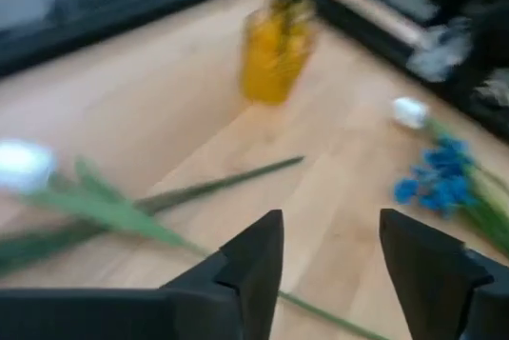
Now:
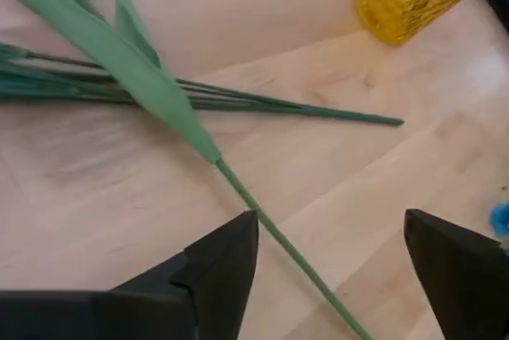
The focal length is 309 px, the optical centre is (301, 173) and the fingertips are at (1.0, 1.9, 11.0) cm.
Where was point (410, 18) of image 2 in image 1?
[281, 75]
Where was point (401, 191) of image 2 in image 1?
[319, 205]
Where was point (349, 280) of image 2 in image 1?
[301, 279]
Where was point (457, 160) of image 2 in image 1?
[354, 165]
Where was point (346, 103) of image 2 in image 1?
[258, 162]
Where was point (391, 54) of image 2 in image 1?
[280, 110]
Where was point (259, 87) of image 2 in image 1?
[191, 179]
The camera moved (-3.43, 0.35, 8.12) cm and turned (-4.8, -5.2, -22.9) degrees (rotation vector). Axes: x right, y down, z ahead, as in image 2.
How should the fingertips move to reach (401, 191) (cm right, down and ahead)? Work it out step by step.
Match in image 1: (319, 205)
Lens distortion: small
With the camera's turn undone = (319, 205) rotated by (4.8, 5.2, 22.9) degrees = (338, 190)
Parallax in x = 338 - 401 = -63 px
Pixels from centre = 338 - 301 = 37 px
Depth = (focal length × move right - pixels from centre × move ahead) / parallax = (309 × (-3.43) - 37 × 8.12) / (-63) = (-1059.87 - 300.44) / (-63) = -1360.31 / (-63) = 21.6 cm
Right of the camera = (x - centre x) × depth / focal length = (401 - 301) × 21.6 / 309 = 7.0 cm
Down from the camera = (y - centre y) × depth / focal length = (191 - 173) × 21.6 / 309 = 1.3 cm
Offset = (right, down, depth) - fingertips = (7.0, 1.3, 21.6) - (1.0, 1.9, 11.0) = (6.0, -0.6, 10.6) cm
If I closed now, would that point be between the fingertips? no
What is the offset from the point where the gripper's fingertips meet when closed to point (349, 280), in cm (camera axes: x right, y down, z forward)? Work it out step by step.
Match in image 1: (301, 279)
Lens distortion: small
With the camera's turn undone = (301, 279) rotated by (4.8, 5.2, 22.9) degrees = (293, 249)
Parallax in x = 293 - 349 = -56 px
Pixels from centre = 293 - 301 = -8 px
Depth = (focal length × move right - pixels from centre × move ahead) / parallax = (309 × (-3.43) - (-8) × 8.12) / (-56) = (-1059.87 - (-64.96)) / (-56) = -994.91 / (-56) = 17.8 cm
Right of the camera = (x - centre x) × depth / focal length = (349 - 301) × 17.8 / 309 = 2.8 cm
Down from the camera = (y - centre y) × depth / focal length = (280 - 173) × 17.8 / 309 = 6.2 cm
Offset = (right, down, depth) - fingertips = (2.8, 6.2, 17.8) - (1.0, 1.9, 11.0) = (1.8, 4.3, 6.8) cm
If I closed now, would that point be between the fingertips? no
